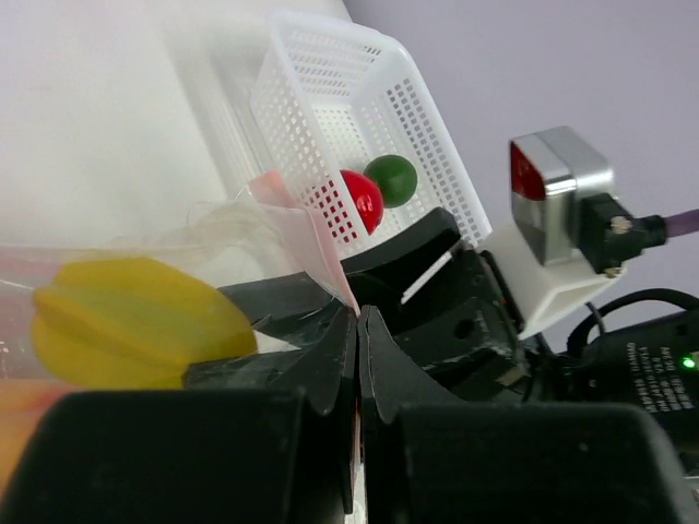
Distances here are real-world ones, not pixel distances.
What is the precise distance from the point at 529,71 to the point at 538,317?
58.1cm

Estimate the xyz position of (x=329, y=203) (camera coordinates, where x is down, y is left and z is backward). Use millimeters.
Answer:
(-56, 24, -405)

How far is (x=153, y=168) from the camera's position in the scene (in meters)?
0.37

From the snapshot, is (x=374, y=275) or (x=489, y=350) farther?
(x=374, y=275)

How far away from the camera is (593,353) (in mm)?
196

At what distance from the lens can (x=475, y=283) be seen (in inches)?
6.94

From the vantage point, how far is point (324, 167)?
388 millimetres

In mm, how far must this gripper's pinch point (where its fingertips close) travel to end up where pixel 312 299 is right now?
48

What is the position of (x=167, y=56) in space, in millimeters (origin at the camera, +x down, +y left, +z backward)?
(-206, 187, -421)

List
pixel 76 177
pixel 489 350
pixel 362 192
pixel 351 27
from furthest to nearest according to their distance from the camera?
pixel 351 27 → pixel 362 192 → pixel 76 177 → pixel 489 350

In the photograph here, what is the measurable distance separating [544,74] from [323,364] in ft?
2.17

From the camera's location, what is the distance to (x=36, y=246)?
29.0 cm

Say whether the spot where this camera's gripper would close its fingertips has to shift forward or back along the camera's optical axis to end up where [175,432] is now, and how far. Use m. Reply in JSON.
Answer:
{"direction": "back", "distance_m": 0.117}

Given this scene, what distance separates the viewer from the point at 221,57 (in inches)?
18.54

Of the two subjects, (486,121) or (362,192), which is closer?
(362,192)

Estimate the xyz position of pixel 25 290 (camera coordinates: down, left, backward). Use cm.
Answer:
(1.8, 21.3, -27.3)

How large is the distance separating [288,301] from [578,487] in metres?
0.17

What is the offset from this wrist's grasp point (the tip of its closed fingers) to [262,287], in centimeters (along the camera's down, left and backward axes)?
(-0.7, 4.4, -5.0)

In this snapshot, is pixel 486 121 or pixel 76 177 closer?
pixel 76 177

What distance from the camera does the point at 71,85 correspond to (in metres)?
0.34

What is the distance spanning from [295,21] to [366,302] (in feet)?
1.10

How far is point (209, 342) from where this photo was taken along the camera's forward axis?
17.9cm

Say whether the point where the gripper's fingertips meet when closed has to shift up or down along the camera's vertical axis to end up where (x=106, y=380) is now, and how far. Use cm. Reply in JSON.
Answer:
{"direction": "down", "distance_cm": 2.9}

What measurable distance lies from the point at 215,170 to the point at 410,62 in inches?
12.28

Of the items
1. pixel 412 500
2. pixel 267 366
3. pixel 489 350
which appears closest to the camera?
pixel 412 500

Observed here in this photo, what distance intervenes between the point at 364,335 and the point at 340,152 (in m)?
0.48

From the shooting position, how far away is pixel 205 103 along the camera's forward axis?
1.427 feet
